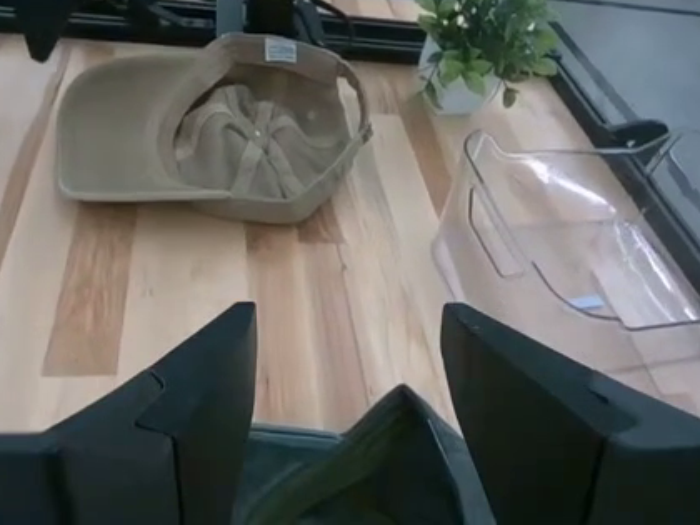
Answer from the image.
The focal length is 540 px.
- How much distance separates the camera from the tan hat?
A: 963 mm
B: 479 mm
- B
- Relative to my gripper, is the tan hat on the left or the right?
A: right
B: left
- B
